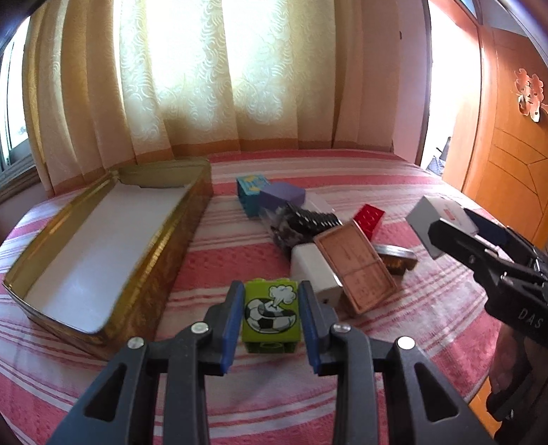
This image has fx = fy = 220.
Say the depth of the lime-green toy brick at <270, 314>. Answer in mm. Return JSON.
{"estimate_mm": 108}

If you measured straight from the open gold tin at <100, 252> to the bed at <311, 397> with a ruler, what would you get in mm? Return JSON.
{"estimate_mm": 256}

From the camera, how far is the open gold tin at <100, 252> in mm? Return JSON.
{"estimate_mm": 191}

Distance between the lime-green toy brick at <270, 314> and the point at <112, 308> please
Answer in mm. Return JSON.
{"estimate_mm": 92}

